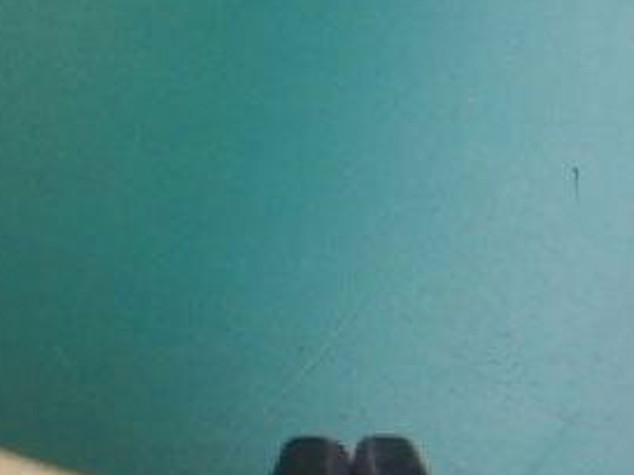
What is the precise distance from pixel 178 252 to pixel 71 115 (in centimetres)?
6.6

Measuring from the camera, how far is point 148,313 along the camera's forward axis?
40.0 cm

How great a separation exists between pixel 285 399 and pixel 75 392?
72 millimetres

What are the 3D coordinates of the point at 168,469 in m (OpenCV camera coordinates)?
(-0.049, 0.077, 0.385)

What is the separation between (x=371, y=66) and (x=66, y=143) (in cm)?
11.4

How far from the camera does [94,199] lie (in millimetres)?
412

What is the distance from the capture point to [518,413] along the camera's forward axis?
0.380 meters

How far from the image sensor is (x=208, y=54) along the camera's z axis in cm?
42.3

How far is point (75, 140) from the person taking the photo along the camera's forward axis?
0.418m

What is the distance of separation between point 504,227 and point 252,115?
99 millimetres

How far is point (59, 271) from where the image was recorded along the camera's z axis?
15.98 inches

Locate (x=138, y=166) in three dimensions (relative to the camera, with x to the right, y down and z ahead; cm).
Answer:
(-6.4, -2.6, 41.4)

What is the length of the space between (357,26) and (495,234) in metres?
0.093

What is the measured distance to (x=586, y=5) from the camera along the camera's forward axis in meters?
0.421

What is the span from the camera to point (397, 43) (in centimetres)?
42.1

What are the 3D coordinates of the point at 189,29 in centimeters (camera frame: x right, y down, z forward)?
(-4.7, -7.7, 42.6)

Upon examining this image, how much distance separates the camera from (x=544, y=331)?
0.387 meters

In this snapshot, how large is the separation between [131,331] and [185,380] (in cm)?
2.6
